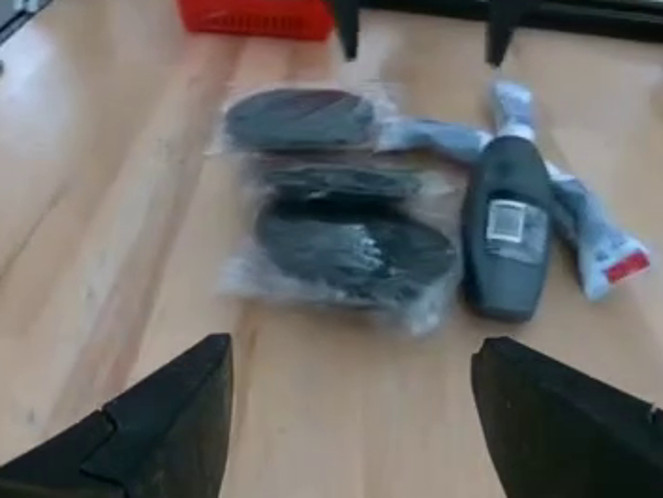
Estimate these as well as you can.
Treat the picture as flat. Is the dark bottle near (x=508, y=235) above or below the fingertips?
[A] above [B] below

A

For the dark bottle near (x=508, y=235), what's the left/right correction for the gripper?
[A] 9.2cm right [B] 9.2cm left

A

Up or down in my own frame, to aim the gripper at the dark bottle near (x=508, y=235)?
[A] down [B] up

A

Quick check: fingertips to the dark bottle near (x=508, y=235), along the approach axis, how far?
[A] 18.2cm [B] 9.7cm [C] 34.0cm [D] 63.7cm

A

